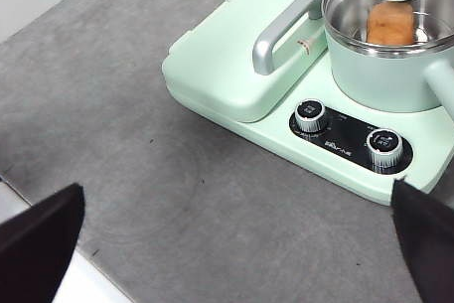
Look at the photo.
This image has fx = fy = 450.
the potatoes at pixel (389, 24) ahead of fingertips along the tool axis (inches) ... 13.2
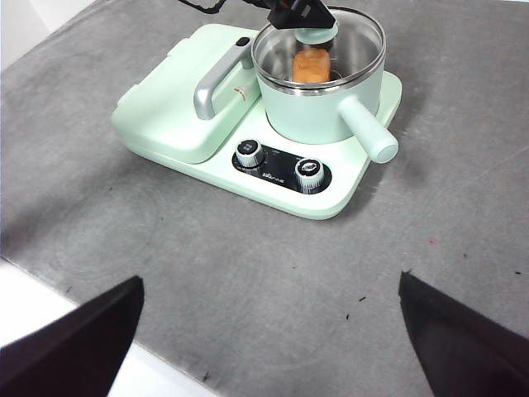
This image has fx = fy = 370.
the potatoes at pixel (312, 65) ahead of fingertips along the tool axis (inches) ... 14.0
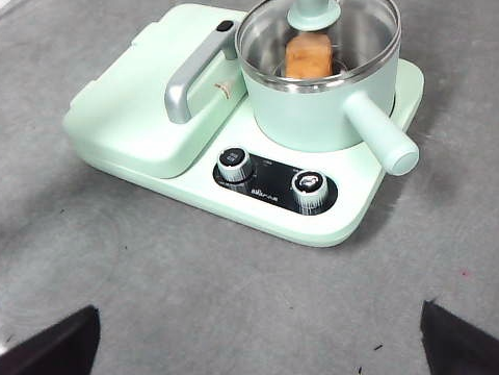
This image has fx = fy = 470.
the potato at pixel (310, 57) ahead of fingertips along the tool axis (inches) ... 14.0
